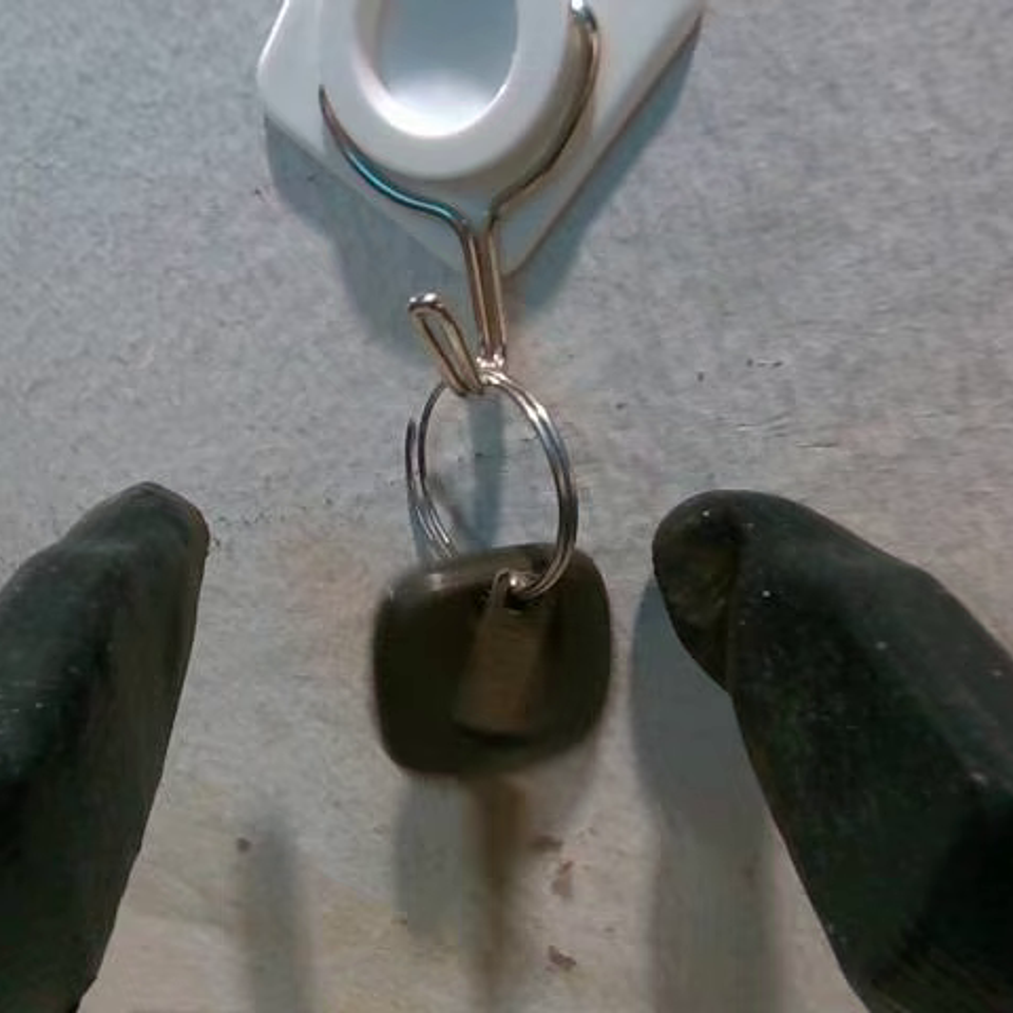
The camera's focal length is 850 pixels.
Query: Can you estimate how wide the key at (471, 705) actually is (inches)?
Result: 1.3 inches
